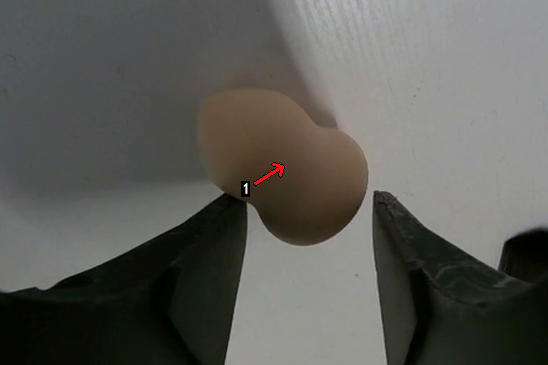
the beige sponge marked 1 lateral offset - Left 0.6 cm.
